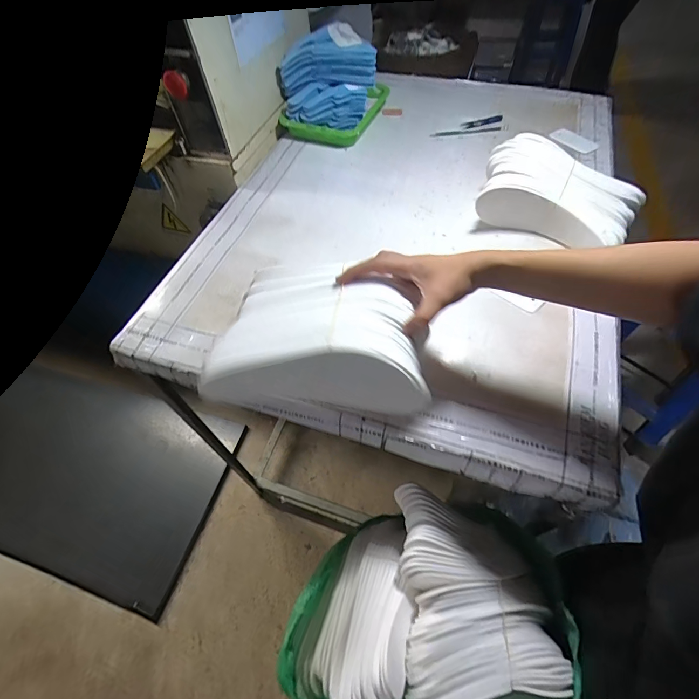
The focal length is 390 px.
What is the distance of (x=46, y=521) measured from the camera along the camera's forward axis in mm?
1301

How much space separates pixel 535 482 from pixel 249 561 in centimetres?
105.7

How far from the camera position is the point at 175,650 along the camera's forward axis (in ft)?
3.641

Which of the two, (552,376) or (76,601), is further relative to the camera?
(76,601)

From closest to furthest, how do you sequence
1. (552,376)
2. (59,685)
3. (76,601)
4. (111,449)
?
(552,376), (59,685), (76,601), (111,449)

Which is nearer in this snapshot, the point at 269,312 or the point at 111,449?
the point at 269,312

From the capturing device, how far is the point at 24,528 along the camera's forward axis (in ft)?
4.246

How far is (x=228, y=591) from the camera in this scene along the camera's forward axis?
1190 mm

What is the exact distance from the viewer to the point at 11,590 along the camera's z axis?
4.017ft

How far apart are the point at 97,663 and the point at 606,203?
1670mm

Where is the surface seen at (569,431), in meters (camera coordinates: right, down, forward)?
(0.278, 0.103, 0.493)

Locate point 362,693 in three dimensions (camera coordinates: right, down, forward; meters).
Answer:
(0.015, 0.384, 0.435)

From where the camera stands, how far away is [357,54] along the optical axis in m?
0.853

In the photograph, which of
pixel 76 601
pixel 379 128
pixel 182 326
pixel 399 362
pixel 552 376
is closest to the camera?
pixel 399 362

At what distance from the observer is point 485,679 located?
0.460 m

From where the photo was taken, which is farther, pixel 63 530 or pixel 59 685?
pixel 63 530

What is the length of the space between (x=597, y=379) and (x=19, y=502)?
1721mm

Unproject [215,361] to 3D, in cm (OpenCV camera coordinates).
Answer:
(-15.2, 1.4, 44.3)

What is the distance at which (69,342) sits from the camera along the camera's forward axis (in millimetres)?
1636

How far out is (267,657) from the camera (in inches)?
43.51

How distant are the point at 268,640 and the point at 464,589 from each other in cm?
89.9

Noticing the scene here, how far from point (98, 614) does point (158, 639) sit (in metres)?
0.209

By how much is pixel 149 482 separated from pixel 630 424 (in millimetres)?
1699
